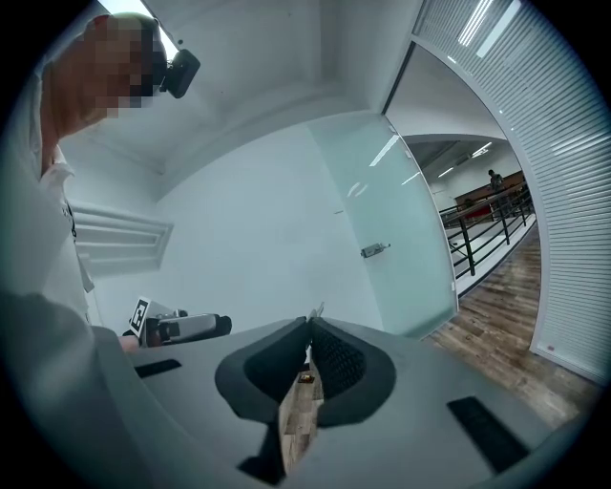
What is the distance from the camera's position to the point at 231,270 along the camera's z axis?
120.8 centimetres

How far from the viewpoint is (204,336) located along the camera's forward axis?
0.139 meters

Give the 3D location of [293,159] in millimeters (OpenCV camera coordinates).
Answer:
(-134, -789, 1220)

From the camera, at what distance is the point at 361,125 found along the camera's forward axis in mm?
1138

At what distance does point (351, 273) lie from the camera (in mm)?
1109

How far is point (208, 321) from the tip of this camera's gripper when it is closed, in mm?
133

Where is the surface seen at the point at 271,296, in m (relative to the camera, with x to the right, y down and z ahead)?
(-0.307, 0.434, 1.160)

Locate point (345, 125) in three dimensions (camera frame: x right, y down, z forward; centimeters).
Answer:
(36.1, -116.5, 114.9)

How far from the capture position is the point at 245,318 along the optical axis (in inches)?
46.10

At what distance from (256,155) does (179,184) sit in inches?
41.78

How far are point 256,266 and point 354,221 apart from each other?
0.899 m

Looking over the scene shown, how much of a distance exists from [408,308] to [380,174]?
1.193m

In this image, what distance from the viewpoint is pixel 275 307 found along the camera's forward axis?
1.152 m

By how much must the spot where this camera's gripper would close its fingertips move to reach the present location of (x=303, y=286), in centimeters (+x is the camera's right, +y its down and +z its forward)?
(-3.2, 27.7, 103.3)

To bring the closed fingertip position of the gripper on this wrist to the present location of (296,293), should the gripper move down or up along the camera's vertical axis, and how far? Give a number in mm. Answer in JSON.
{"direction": "down", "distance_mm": 343}

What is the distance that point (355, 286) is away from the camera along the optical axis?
3.603 feet

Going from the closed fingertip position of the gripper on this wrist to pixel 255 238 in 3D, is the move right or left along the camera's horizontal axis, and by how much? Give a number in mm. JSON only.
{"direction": "left", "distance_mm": 447}

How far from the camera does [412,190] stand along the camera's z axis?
109.0 centimetres

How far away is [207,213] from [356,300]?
1607 mm

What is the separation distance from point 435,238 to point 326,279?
1067 mm

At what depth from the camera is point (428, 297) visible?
41.24 inches

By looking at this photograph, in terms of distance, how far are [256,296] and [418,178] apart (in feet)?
6.022
